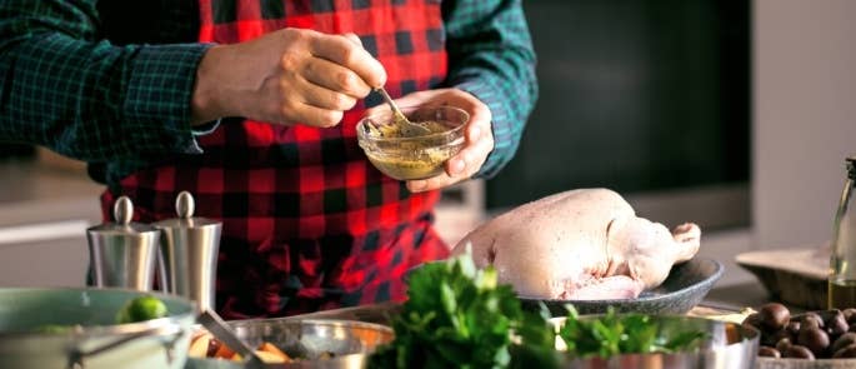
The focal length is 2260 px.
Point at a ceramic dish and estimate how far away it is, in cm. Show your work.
Location: (650, 300)
Edge pixels: (527, 308), (720, 275)
Apparent size = √((720 - 527)² + (308 - 275)²) = 196 px
Actual size ≈ 19.9 cm
Depth = focal length · actual size / apparent size = 2260 · 19.9 / 196 = 229.5 cm
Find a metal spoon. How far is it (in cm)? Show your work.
Location: (403, 119)
Edge pixels: (376, 88), (418, 135)
Apparent size = √((418 - 376)² + (135 - 88)²) = 63 px
Actual size ≈ 6.8 cm
Depth = focal length · actual size / apparent size = 2260 · 6.8 / 63 = 243.9 cm
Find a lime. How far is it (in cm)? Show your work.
Location: (141, 310)
Edge pixels: (116, 315), (165, 305)
Apparent size = √((165 - 116)² + (315 - 305)²) = 50 px
Actual size ≈ 4.1 cm
Depth = focal length · actual size / apparent size = 2260 · 4.1 / 50 = 185.3 cm
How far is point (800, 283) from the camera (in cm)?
256.2
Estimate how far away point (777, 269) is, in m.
2.60
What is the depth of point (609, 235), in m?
2.37
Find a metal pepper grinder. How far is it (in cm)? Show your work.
Location: (189, 254)
Edge pixels: (181, 192), (200, 312)
Apparent size = √((200 - 181)² + (312 - 192)²) = 121 px
Actual size ≈ 11.5 cm
Depth = focal length · actual size / apparent size = 2260 · 11.5 / 121 = 214.8 cm
